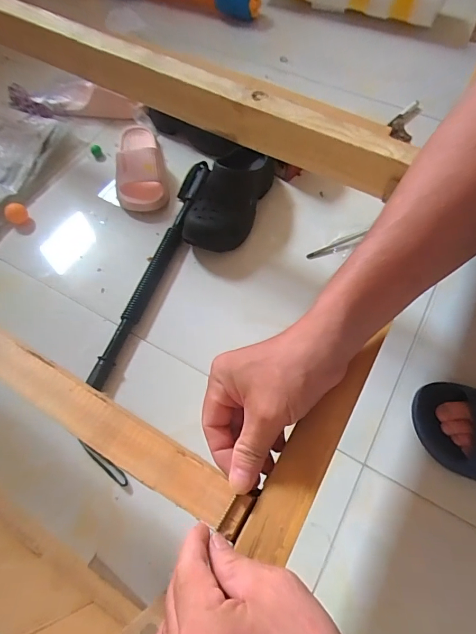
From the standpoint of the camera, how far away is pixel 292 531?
0.900ft

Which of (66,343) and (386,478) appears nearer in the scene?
(386,478)

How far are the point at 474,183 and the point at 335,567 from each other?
474 millimetres

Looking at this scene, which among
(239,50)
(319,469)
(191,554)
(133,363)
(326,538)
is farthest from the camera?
(239,50)

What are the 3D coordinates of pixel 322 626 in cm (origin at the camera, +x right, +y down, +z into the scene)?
(4.4, 16.2, 19.6)

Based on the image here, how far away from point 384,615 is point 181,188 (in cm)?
75.7

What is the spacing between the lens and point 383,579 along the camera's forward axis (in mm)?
474

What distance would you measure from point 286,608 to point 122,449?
165 mm

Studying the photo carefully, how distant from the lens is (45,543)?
1.302ft

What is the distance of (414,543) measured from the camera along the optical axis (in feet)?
1.635

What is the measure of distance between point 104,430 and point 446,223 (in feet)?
1.014

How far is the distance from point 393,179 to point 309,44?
2.365ft

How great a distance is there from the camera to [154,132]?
0.832 metres

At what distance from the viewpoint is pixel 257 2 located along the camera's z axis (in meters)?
1.000

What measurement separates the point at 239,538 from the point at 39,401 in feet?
0.648

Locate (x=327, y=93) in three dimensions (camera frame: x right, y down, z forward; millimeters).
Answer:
(212, -532, 888)

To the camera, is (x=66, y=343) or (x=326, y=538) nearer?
(x=326, y=538)

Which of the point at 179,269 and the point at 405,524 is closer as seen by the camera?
the point at 405,524

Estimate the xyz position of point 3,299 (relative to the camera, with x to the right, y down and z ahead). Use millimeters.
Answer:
(-408, -30, 652)

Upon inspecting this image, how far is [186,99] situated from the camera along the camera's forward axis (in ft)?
1.810

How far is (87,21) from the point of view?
1262 millimetres

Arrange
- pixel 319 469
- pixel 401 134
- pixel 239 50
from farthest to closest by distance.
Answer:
pixel 239 50, pixel 401 134, pixel 319 469

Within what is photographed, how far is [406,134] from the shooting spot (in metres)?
0.780
